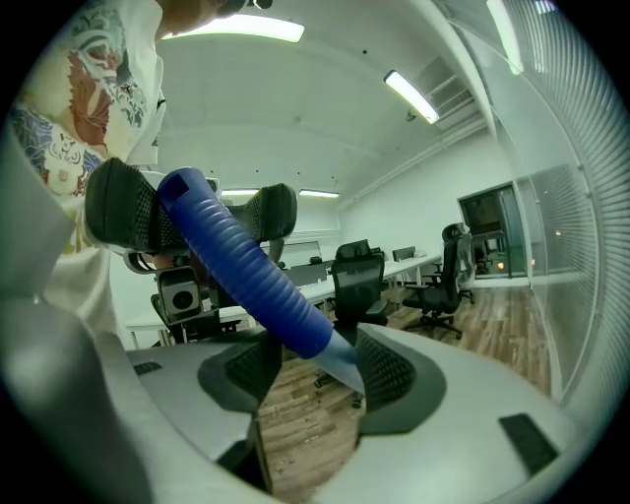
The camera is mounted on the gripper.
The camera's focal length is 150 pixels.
Camera-to-pixel x=298, y=277 range in m?
=> About 2.19 m.
Camera-to-pixel x=297, y=148 range in m?
=> About 3.24 m.
Camera-to-pixel x=374, y=210 range in m?
=> About 4.76 m.
Camera-to-pixel x=445, y=166 range in m?
=> About 2.62 m.
